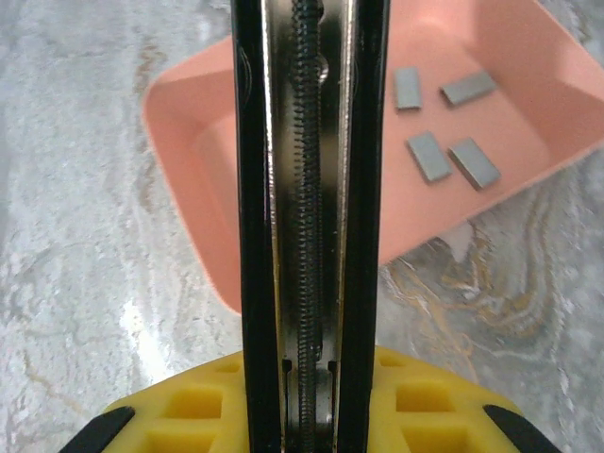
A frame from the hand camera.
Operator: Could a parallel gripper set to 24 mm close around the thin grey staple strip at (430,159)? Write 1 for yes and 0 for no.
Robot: 1
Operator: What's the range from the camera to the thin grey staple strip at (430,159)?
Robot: About 187 mm
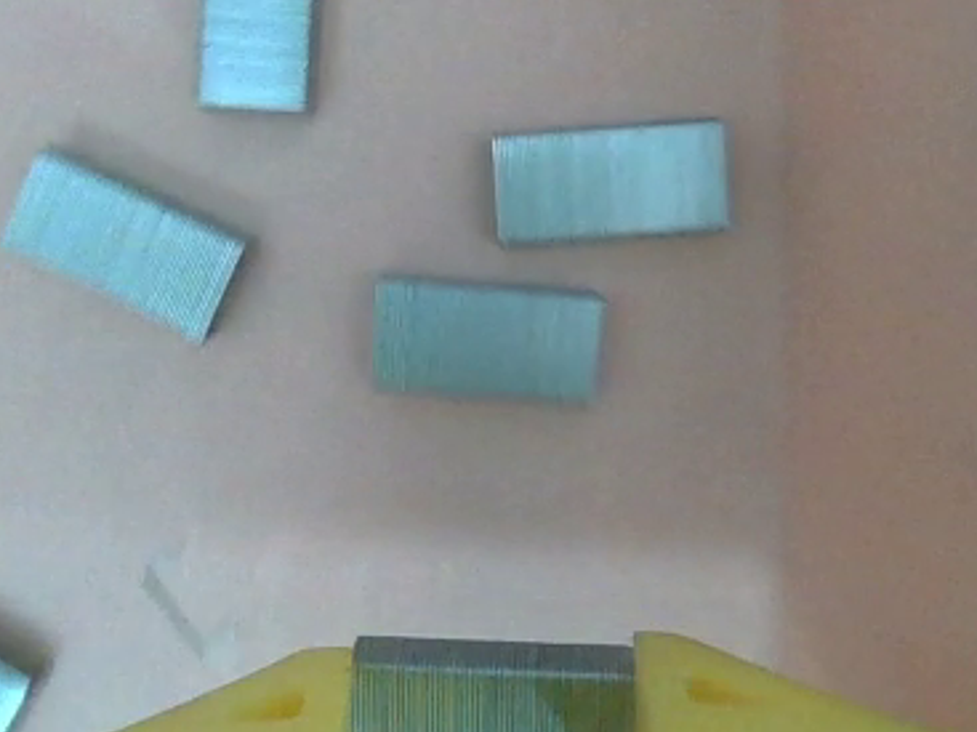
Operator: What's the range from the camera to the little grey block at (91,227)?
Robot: About 117 mm
